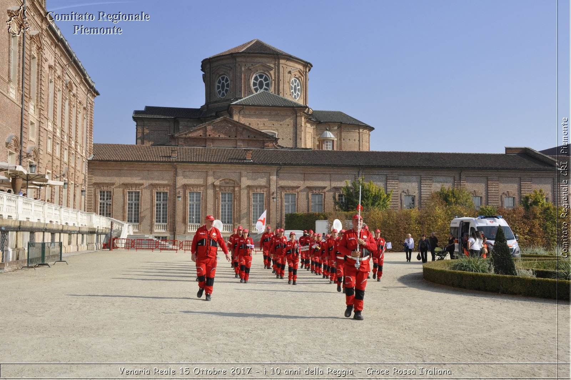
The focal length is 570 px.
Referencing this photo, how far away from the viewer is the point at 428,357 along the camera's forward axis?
7.18 metres

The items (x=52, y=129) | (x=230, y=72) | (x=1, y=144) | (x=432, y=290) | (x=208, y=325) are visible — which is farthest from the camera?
(x=230, y=72)

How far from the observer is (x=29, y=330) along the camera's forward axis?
329 inches

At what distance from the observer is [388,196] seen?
51.5m

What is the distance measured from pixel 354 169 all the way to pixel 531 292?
39.3 m

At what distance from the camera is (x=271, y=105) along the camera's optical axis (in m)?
61.8

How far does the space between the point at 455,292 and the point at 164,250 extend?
30.4 m

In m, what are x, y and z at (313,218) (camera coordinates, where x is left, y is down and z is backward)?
(-2.41, 2.48, -49.78)

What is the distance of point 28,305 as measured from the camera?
11125mm

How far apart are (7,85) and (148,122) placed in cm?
4026

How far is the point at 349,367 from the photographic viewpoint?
6.50 meters

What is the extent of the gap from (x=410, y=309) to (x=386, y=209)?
116 ft

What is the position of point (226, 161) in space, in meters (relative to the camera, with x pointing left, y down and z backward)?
(5.36, -2.57, -52.19)

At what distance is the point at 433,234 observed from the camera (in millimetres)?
30953

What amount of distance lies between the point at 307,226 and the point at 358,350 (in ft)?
139

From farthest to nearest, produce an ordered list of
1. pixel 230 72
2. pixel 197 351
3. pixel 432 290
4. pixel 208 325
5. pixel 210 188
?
pixel 230 72
pixel 210 188
pixel 432 290
pixel 208 325
pixel 197 351

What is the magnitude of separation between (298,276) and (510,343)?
13.2 meters

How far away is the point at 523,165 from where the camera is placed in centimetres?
5616

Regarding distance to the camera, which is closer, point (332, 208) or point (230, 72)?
point (332, 208)

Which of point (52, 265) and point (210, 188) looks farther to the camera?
point (210, 188)

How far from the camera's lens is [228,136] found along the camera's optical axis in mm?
57844

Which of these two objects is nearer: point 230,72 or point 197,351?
point 197,351

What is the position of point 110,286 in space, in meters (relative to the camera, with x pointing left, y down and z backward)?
(4.65, 2.55, -15.22)
